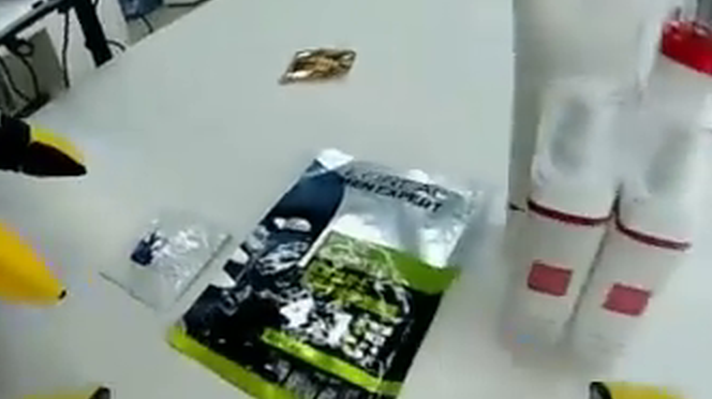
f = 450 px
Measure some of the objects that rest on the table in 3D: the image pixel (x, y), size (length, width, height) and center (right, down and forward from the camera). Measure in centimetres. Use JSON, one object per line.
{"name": "white squeeze tube", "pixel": [575, 172], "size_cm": [2.7, 1.5, 11.7], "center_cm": [6.7, 1.9, 14.1]}

